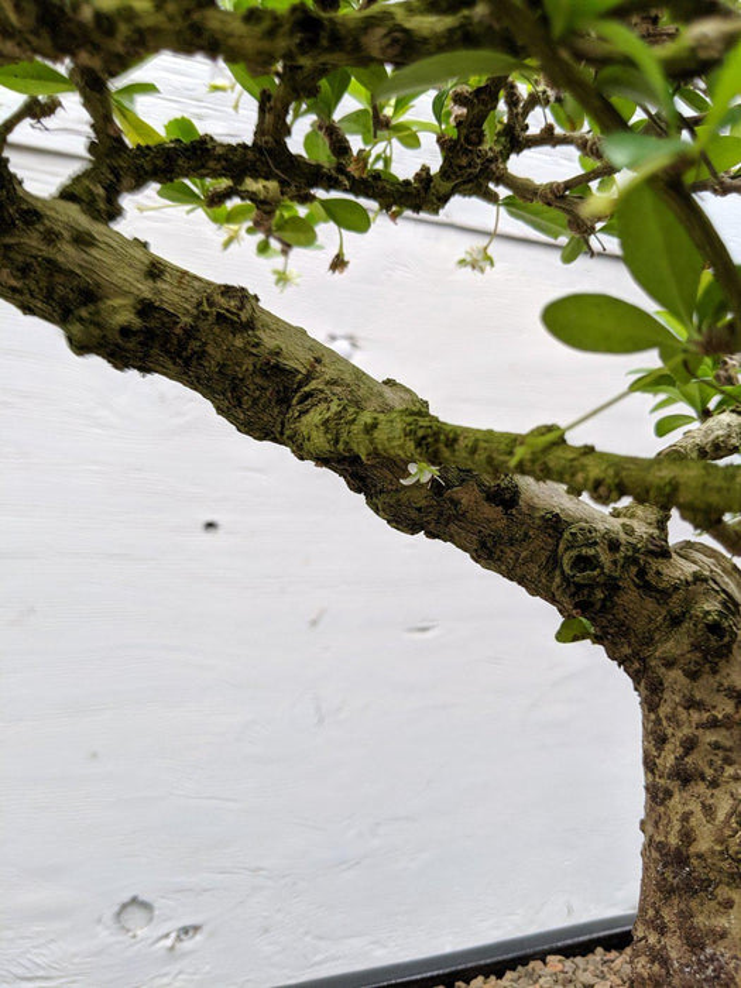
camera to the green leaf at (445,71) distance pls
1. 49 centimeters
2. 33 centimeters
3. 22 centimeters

3. 22 centimeters

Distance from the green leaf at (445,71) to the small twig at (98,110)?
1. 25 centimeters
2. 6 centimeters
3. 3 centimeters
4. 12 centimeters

4. 12 centimeters

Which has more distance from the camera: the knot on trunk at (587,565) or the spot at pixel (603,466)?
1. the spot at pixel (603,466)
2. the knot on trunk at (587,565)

2. the knot on trunk at (587,565)

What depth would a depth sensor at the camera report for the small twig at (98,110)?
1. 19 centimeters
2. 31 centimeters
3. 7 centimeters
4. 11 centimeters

2. 31 centimeters

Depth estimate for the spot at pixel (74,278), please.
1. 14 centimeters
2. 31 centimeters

2. 31 centimeters

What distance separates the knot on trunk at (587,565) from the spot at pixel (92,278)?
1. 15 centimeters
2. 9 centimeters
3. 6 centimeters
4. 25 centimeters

1. 15 centimeters

